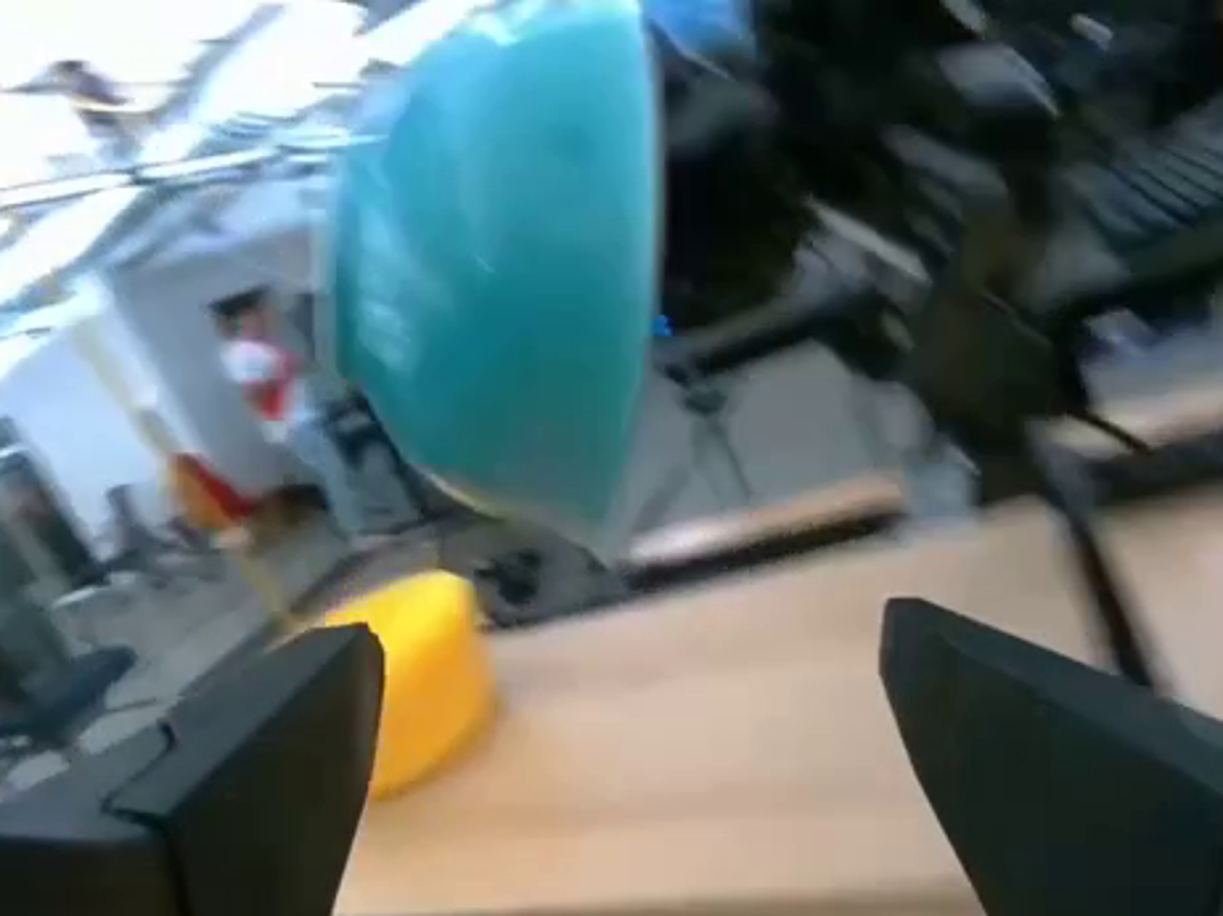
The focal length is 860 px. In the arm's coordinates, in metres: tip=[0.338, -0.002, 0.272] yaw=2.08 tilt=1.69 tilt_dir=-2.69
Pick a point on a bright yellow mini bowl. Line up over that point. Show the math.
Bright yellow mini bowl: pixel (416, 610)
Spot straight below the gripper: below the image
Gap right in the image ≈ -0.111 m
Gap up in the image ≈ 0.292 m
Image right, in the arm's axes = (cos(yaw), sin(yaw)) = (cos(2.08), sin(2.08)) = (-0.487, 0.873)
Image up, in the arm's axes = (-sin(yaw), cos(yaw)) = (-0.873, -0.487)
Move = gap right · image right + gap up · image up = -0.111 · (-0.487, 0.873) + 0.292 · (-0.873, -0.487) = (-0.201, -0.239) m
Target = tip + move = (0.338, -0.002) + (-0.201, -0.239) = (0.137, -0.241) m
Distance to move = √((-0.201)² + (-0.239)²) = 0.312 m
Lined up before moving (within 0.02 m)? 0.312 ≥ 0.02, so no
